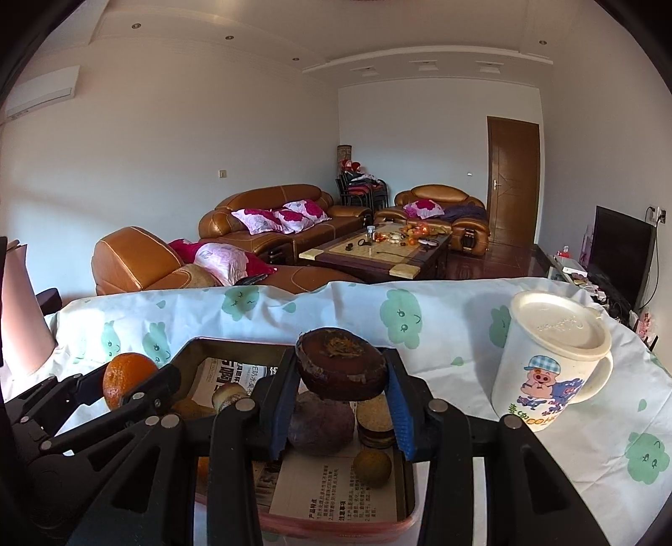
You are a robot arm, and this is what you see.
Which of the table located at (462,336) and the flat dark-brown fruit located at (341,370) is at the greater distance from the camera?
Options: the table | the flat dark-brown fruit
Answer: the table
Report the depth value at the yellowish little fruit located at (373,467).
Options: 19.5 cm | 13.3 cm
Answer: 13.3 cm
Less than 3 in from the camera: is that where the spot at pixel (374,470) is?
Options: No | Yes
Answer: No
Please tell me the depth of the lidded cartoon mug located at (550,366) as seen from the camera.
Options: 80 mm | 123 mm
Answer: 123 mm
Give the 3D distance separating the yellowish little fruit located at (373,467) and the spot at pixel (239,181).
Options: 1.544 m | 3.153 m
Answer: 3.153 m
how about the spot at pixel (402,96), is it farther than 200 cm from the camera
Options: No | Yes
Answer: Yes
